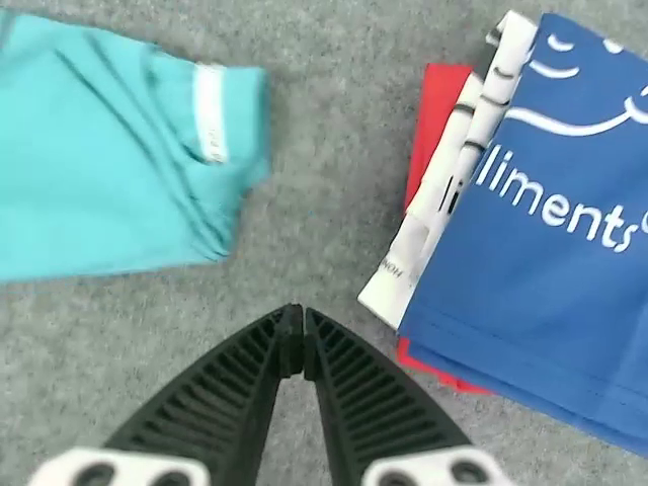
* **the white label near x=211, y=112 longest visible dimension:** 0.045 metres
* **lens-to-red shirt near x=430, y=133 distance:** 0.235 metres
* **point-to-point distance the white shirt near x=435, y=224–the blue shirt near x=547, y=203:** 0.050 metres
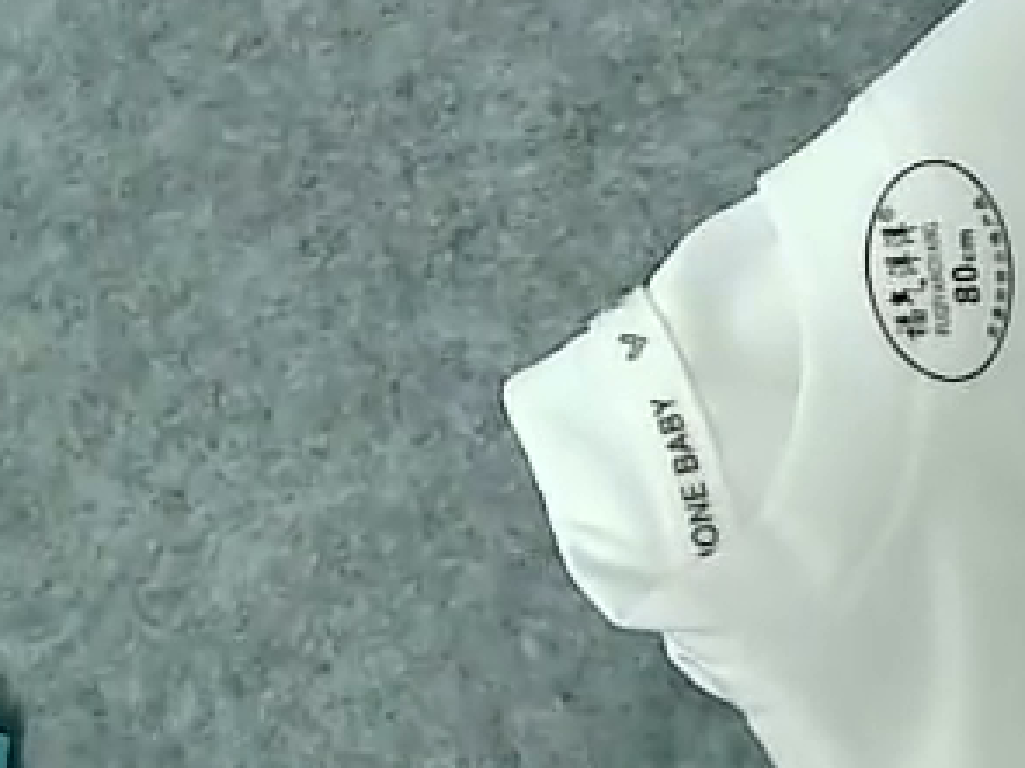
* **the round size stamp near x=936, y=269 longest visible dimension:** 0.033 metres
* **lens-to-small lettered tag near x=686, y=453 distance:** 0.226 metres
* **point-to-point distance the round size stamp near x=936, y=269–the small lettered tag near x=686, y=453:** 0.045 metres
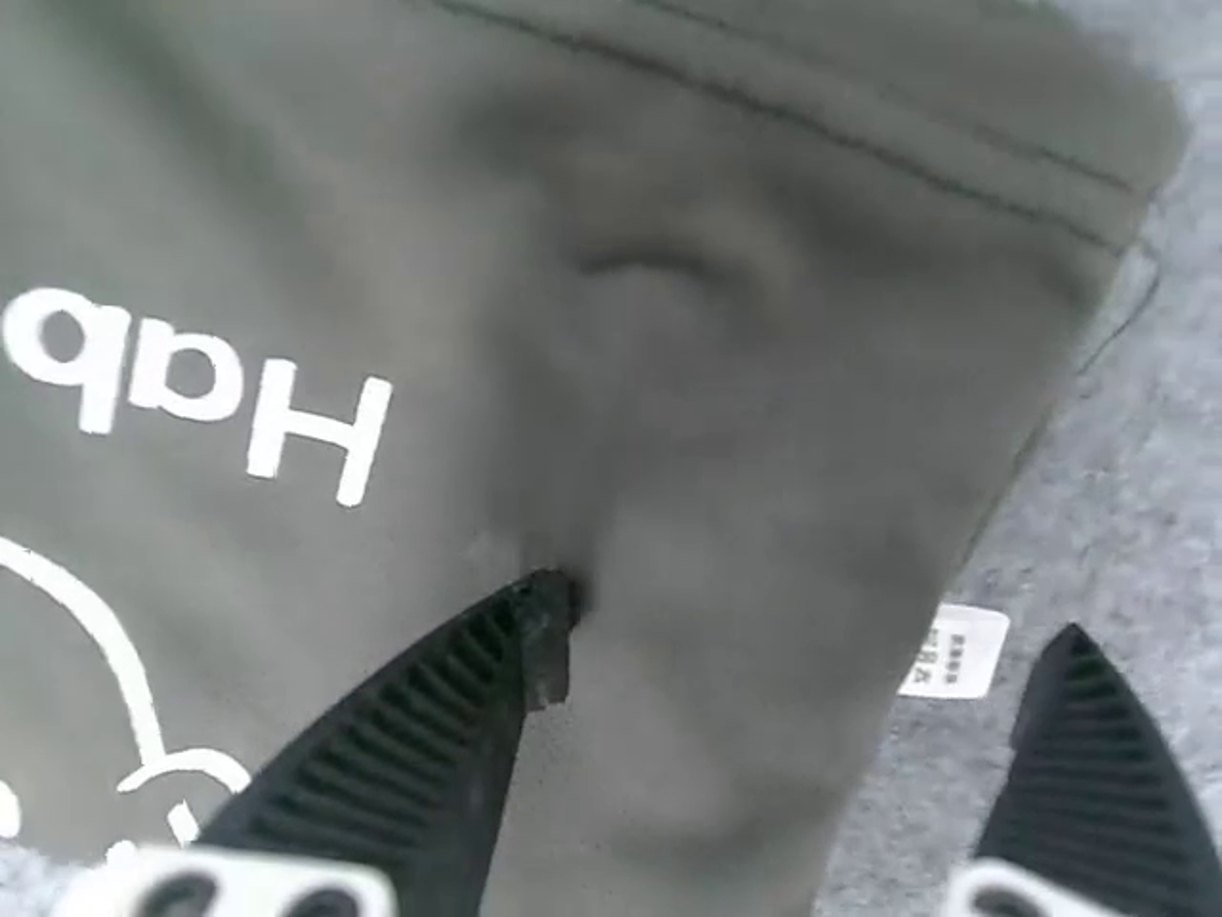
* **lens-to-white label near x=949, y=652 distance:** 0.149 metres
